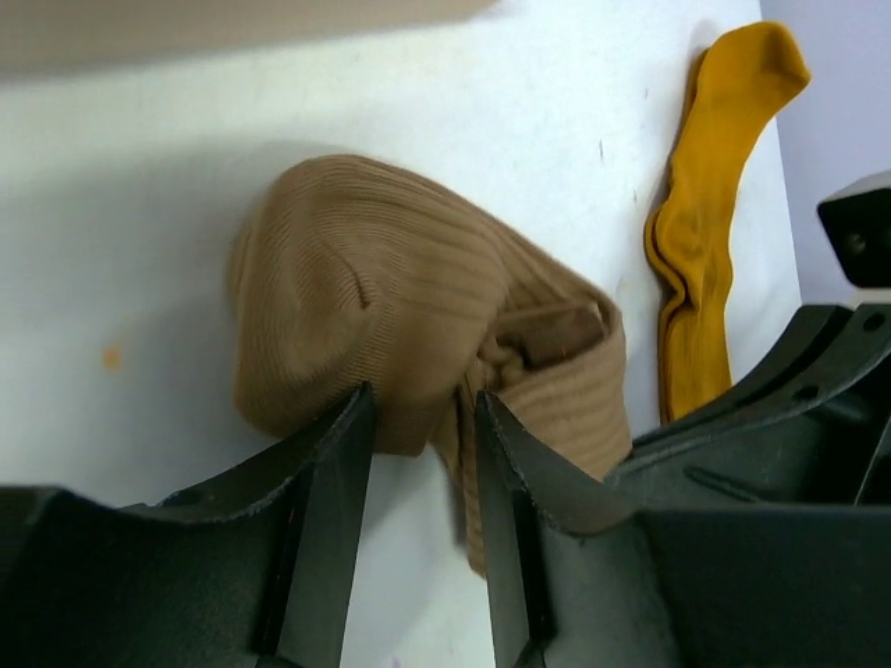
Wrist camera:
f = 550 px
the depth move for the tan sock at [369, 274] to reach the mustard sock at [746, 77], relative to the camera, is farther
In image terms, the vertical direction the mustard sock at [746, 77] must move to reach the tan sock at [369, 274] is down.
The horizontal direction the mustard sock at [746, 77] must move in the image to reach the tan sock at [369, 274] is left.
